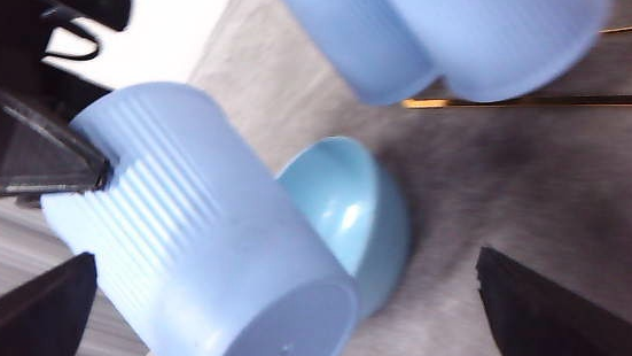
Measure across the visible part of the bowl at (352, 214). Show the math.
Actual size: about 10.1 cm
Edge pixels: (315, 143), (396, 284)
Size in the image = sqrt((396 - 315)^2 + (284 - 143)^2) = 163 px
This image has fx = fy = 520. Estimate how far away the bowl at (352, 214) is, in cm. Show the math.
Depth = focal length * actual size / size in the image = 520 * 10.1 / 163 = 32.2 cm
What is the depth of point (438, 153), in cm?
32.3
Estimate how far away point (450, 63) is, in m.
0.245
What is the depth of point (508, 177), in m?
0.274
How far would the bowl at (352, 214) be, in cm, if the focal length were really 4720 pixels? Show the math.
Depth = focal length * actual size / size in the image = 4720 * 10.1 / 163 = 292.5 cm
